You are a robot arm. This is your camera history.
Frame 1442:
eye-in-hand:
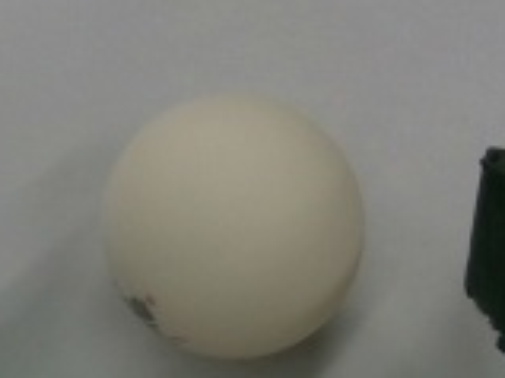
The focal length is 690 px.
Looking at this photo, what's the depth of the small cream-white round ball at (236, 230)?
9.1 centimeters
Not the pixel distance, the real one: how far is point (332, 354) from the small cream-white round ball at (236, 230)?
4.1 centimeters
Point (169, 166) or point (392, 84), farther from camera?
point (392, 84)
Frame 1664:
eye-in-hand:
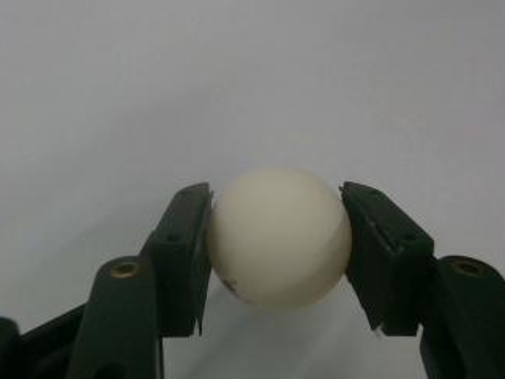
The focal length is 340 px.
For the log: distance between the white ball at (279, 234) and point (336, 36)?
20.3 centimeters
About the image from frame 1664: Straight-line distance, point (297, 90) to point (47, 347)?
17.5 centimeters
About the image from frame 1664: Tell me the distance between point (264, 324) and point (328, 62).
16.5 centimeters
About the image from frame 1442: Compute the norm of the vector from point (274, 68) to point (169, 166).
7.0 centimeters
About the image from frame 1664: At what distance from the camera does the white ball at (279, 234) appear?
7.2 centimeters
